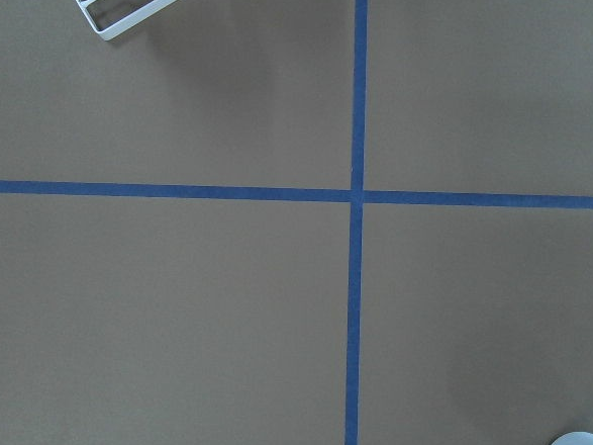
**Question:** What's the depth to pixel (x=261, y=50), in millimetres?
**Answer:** 379 millimetres

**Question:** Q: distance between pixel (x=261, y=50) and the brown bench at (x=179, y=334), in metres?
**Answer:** 0.238 metres

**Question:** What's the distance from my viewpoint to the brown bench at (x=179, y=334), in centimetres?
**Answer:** 37.8 centimetres

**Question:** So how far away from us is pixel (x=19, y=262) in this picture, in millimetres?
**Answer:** 381 millimetres

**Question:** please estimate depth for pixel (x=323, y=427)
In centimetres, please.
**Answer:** 37.4 centimetres

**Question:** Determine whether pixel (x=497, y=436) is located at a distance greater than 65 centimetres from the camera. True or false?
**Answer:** false

